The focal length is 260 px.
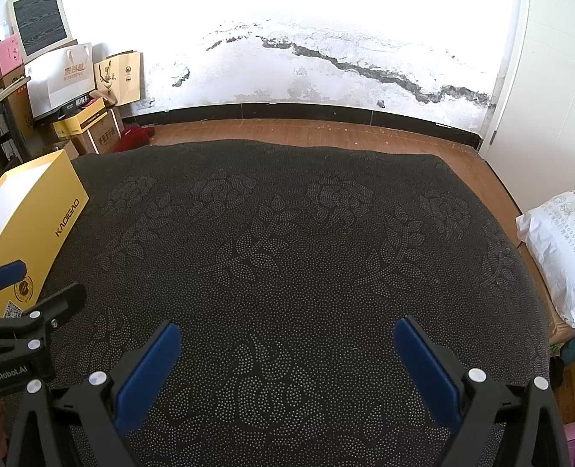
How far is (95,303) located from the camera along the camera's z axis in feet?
0.76

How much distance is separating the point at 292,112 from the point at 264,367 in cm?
153.1

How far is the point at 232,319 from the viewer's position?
23.2cm

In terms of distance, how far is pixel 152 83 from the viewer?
1326 mm

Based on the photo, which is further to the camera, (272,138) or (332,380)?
(272,138)

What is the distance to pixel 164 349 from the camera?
8.8 cm

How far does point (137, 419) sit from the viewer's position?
5.9 cm

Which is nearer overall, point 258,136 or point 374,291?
point 374,291

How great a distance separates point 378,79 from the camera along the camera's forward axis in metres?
1.26

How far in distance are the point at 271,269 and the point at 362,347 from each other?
12.1 cm

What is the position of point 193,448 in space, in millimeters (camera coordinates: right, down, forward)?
(-78, 173, 149)

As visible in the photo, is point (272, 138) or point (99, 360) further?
point (272, 138)

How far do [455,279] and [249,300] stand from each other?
23.1 centimetres

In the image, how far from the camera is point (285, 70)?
128.9 centimetres

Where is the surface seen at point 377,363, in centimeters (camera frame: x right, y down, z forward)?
(8.0, 11.4, 20.2)

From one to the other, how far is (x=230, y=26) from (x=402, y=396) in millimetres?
1627

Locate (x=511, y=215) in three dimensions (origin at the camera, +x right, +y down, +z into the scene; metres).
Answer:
(1.170, -0.112, 1.002)

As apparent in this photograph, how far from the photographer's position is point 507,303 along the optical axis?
0.754 feet

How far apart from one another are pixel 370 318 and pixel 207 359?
15.6 cm

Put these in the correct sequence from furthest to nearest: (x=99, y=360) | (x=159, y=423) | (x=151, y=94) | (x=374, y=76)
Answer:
(x=151, y=94) → (x=374, y=76) → (x=99, y=360) → (x=159, y=423)

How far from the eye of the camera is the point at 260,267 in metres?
0.27

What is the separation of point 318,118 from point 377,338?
1.51 metres

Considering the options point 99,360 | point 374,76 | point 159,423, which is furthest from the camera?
point 374,76
